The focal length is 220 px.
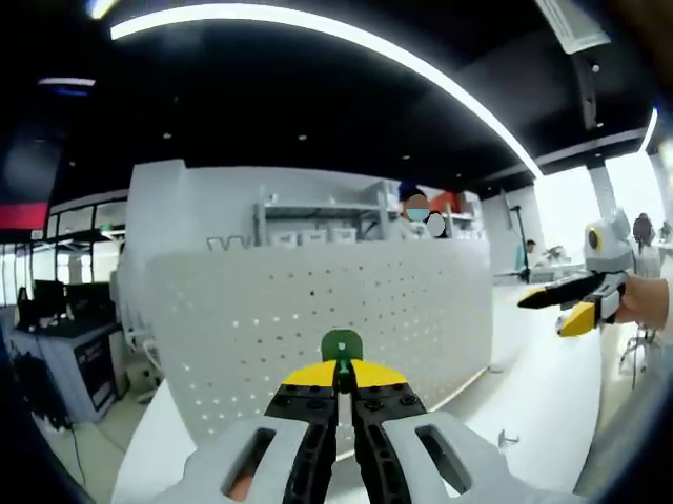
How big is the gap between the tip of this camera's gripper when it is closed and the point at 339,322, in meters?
0.179

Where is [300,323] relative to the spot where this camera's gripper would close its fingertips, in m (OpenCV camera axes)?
(-0.048, 0.036, 0.150)

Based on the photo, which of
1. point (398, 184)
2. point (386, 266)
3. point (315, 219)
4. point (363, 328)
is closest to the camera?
point (363, 328)

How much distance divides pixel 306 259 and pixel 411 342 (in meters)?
0.232

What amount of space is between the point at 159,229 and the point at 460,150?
14.450 feet

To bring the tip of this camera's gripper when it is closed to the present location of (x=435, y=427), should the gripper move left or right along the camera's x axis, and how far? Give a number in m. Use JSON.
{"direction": "right", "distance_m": 0.030}

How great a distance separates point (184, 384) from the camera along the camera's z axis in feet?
0.643

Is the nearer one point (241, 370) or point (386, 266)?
point (241, 370)

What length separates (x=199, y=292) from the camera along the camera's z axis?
22.4 cm

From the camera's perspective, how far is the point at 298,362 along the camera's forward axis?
26.7cm

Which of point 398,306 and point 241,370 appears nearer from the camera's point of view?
point 241,370

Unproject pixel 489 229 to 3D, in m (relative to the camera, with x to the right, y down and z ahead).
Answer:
(3.566, -0.653, 4.416)

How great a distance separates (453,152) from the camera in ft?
10.027

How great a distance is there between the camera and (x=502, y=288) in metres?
1.511

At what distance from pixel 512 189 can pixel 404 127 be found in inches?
142.56

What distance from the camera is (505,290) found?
1414mm

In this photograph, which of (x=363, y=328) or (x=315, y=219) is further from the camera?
(x=315, y=219)

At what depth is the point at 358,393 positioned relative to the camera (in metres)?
0.073

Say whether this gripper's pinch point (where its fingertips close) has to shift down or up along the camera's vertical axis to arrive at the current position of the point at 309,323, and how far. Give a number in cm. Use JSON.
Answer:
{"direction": "down", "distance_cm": 3.7}

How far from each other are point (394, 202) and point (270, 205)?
5.834ft

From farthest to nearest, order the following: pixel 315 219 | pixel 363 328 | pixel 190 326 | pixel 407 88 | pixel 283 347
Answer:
1. pixel 315 219
2. pixel 407 88
3. pixel 363 328
4. pixel 283 347
5. pixel 190 326

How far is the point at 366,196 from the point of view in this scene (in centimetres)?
317.4

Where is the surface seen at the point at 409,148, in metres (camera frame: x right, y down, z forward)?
(1.029, -1.591, 2.890)

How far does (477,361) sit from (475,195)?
5410 mm

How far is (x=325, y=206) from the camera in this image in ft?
8.037

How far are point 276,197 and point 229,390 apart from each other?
2.135 meters

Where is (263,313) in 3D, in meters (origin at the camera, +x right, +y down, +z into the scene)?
(-0.093, 0.069, 0.256)
